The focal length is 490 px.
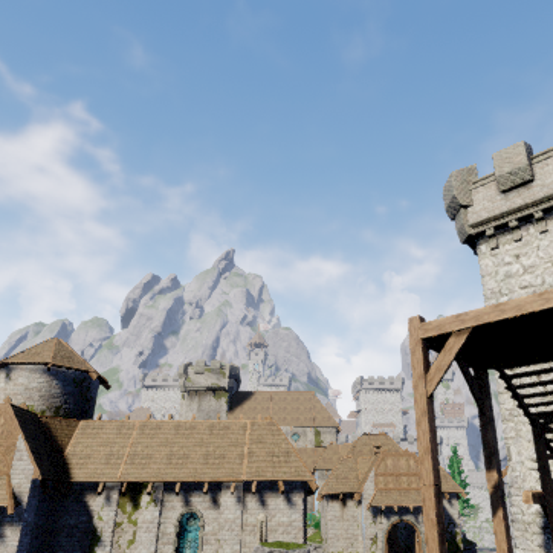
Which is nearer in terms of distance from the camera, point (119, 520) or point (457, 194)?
point (457, 194)

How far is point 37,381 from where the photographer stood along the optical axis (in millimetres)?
27131

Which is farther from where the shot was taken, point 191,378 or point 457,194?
point 191,378

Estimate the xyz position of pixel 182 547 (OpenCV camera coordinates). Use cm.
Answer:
(-439, 1308, 2335)

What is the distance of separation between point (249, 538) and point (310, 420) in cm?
4407

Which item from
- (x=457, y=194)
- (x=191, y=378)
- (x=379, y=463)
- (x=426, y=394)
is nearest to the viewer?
(x=426, y=394)

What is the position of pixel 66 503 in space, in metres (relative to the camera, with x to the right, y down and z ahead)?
(-9.93, 10.99, 24.10)

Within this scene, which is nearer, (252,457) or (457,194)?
(457,194)

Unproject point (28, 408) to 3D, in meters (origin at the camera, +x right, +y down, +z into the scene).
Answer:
(-12.17, 6.69, 25.43)

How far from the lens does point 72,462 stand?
82.0ft

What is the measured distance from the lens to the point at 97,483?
24.5 m

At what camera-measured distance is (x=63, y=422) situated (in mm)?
26650

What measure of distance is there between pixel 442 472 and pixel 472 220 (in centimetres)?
3230

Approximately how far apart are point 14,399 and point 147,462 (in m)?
7.83

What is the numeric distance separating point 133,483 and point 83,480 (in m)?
2.28

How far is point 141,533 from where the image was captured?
23.2 meters

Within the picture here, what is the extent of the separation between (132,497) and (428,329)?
20266 mm

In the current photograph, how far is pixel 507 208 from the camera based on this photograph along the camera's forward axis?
19.5 meters

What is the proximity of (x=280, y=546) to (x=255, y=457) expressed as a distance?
5227 mm

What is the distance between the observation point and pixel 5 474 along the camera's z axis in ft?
71.8

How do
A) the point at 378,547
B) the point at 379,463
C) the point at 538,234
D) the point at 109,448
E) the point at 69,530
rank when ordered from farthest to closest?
the point at 379,463 > the point at 378,547 > the point at 109,448 > the point at 69,530 > the point at 538,234

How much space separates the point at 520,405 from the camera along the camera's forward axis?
11771 millimetres

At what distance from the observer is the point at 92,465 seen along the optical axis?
24.8 m
